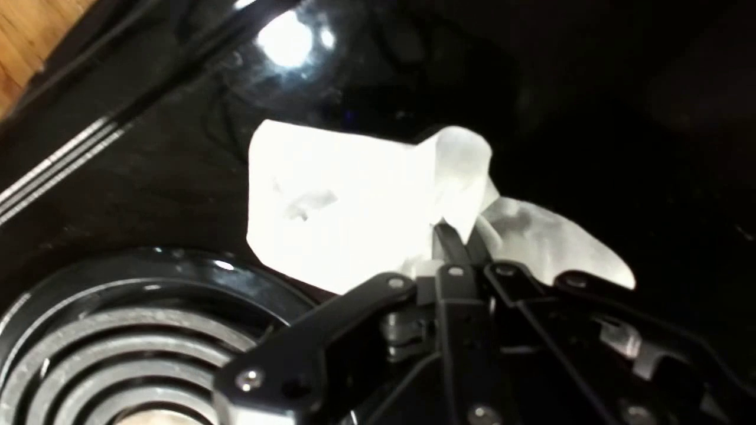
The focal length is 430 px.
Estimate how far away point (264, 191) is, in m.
0.170
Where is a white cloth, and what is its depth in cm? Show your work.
Location: (352, 193)
Edges: (249, 205), (561, 216)
Size in pixels = sqrt((561 - 249)^2 + (216 - 205)^2) = 312 px
Actual size: about 12.2 cm
Distance = focal length * actual size / size in pixels = 430 * 12.2 / 312 = 16.8 cm
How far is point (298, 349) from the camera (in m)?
0.093
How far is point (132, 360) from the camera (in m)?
0.178
